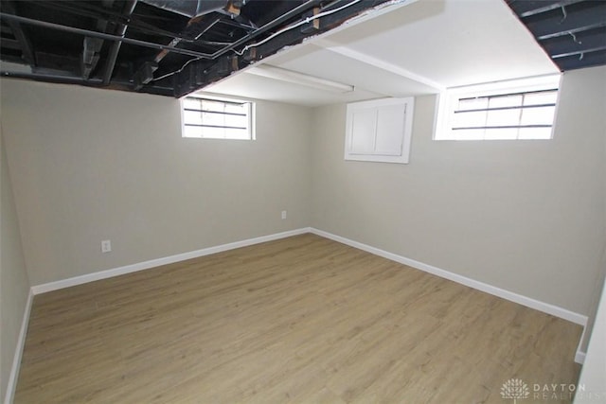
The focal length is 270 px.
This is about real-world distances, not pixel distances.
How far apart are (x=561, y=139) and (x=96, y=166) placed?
14.9ft

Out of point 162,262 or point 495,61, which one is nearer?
point 495,61

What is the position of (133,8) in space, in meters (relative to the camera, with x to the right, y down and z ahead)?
(-0.81, -0.92, 1.29)

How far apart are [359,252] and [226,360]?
262 centimetres

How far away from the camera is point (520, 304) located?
276 centimetres

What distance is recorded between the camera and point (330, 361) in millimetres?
1942

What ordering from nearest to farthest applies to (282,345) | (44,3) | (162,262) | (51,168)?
1. (44,3)
2. (282,345)
3. (51,168)
4. (162,262)

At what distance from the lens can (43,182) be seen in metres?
2.64

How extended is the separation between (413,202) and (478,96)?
141 centimetres

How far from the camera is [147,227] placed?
332cm

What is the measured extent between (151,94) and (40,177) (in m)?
1.37

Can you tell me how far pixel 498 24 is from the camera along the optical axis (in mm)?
1635

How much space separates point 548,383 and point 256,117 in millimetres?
4086

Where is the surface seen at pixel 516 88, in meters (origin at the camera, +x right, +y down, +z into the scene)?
(2.18, -1.16, 2.79)

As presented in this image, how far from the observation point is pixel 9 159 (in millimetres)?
2475

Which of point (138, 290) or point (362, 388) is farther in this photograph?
point (138, 290)

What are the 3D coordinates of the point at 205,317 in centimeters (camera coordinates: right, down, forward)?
(-86, 103, 242)

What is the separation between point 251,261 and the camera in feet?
12.0

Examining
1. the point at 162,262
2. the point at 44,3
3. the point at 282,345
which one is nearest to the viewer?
the point at 44,3

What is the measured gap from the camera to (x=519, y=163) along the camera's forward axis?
269cm

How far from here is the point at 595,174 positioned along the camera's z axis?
231 centimetres

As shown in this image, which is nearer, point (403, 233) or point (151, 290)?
point (151, 290)

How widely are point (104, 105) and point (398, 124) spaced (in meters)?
3.43
